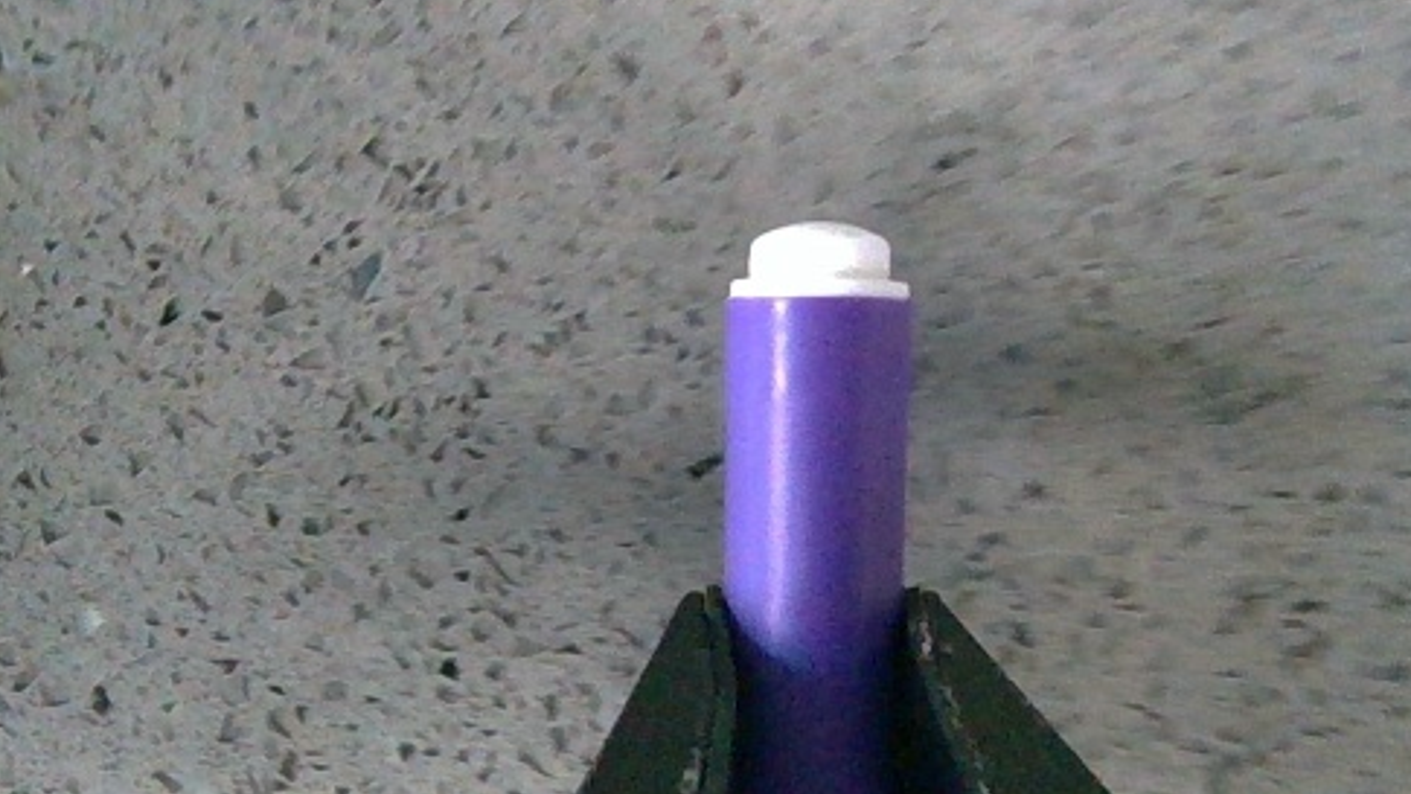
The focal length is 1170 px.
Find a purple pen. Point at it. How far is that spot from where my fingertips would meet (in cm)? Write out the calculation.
Where the fingertips would meet: pixel (797, 639), depth ~ 10.2 cm
Purple pen: pixel (821, 312), depth ~ 8.9 cm
Ahead = object depth - fingertip depth = 8.9 - 10.2 = -1.3 cm
Right of the fingertips ~ 0.1 cm
Down from the fingertips ~ -2.8 cm
Distance = sqrt(ahead**2 + right**2 + down**2) = sqrt((-1.3)**2 + 0.1**2 + (-2.8)**2) = 3.1 cm
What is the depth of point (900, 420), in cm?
9.2
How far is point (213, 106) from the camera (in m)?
0.122
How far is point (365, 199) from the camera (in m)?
0.122
